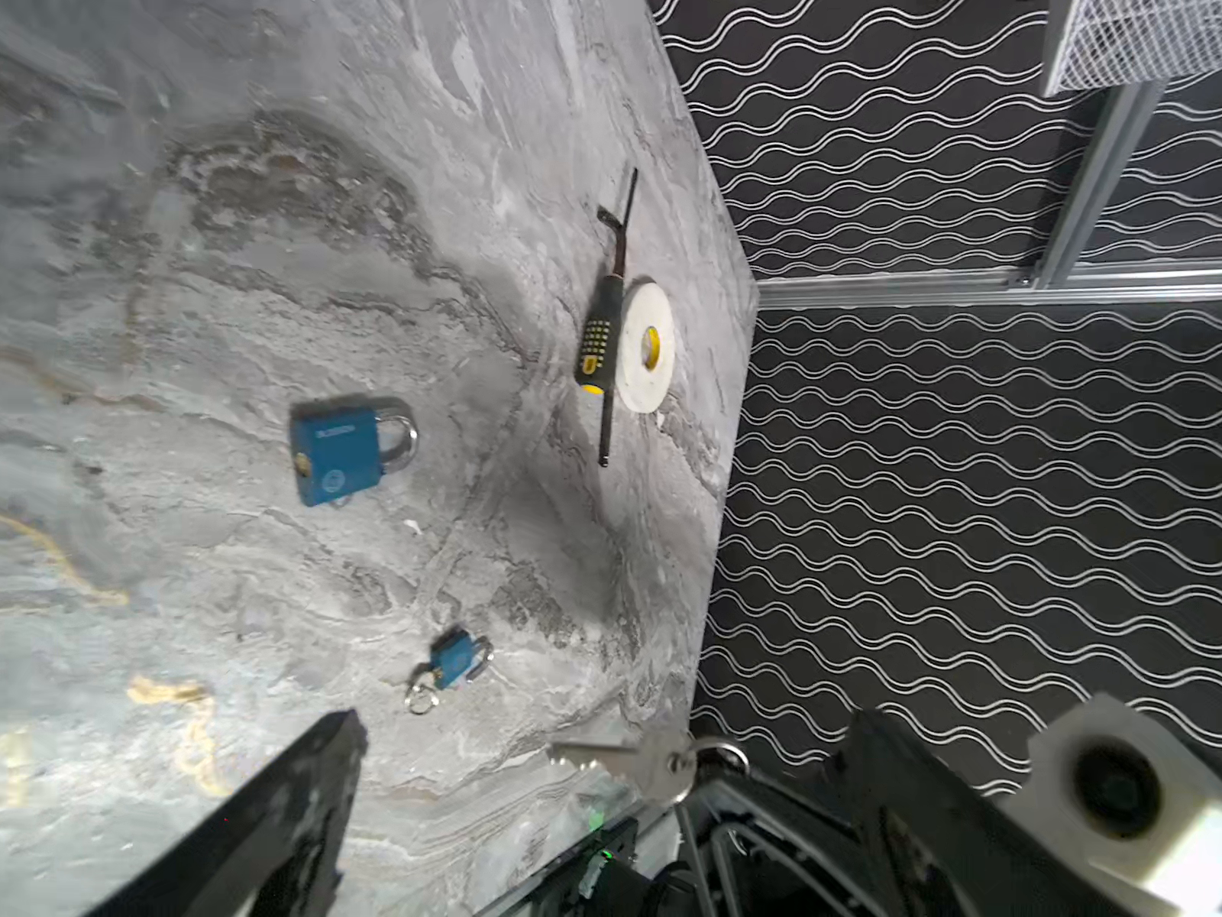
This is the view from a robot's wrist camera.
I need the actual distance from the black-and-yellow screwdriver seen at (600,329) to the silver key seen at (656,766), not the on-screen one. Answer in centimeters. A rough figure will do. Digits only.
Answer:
32
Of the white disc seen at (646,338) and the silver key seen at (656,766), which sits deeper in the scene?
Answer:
white disc
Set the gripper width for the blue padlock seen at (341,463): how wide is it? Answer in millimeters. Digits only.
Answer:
38
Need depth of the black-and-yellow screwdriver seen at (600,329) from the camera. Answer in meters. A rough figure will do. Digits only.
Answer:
0.41
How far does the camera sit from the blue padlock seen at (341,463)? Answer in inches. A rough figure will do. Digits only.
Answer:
9
